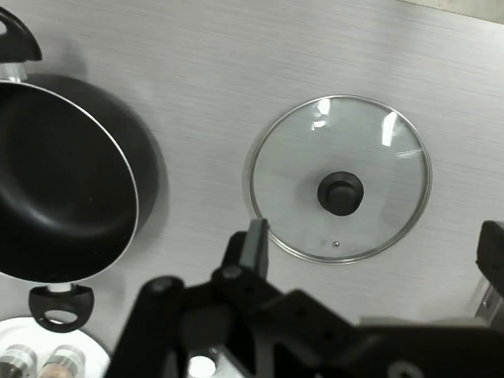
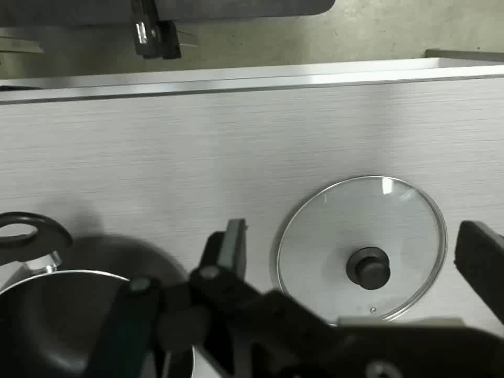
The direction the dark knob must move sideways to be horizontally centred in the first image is left.
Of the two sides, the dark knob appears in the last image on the right.
